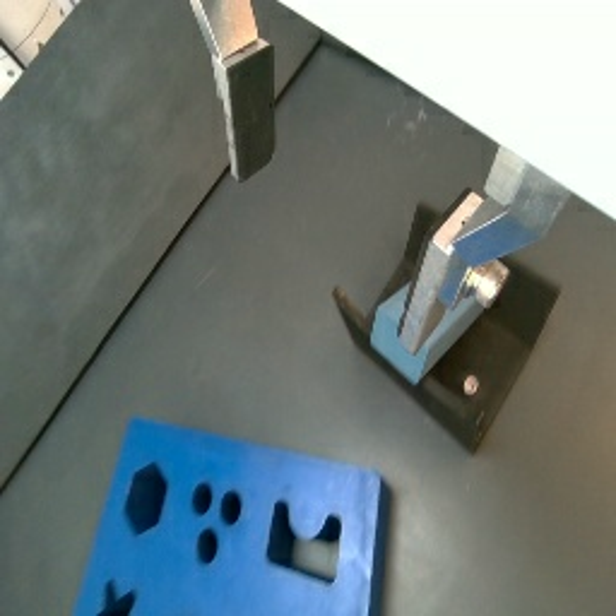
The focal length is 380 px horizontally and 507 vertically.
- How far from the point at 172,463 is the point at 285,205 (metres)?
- Around 0.239 metres
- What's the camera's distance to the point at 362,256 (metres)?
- Around 0.376 metres
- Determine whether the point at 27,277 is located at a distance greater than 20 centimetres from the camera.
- Yep
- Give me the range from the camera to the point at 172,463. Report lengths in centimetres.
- Around 31.3 centimetres
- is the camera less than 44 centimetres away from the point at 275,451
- Yep
